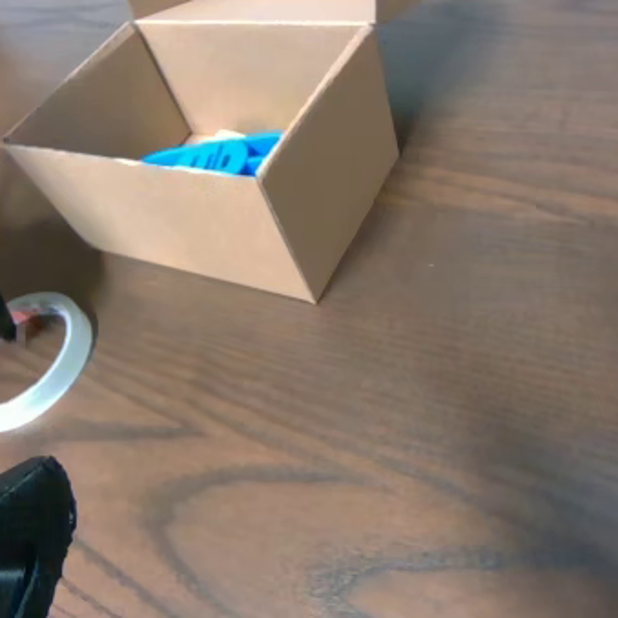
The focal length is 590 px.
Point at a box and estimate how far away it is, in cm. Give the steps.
Pixel: (245, 53)
Opposite edges: (97, 51), (395, 141)
Size in pixels = sqrt((395 - 97)^2 + (141 - 51)^2) = 311 px
Real size ≈ 21.2 cm
Distance = focal length * real size / size in pixels = 590 * 21.2 / 311 = 40.2 cm
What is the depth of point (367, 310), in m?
0.34
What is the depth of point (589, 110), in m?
0.40
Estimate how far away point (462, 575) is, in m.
0.24
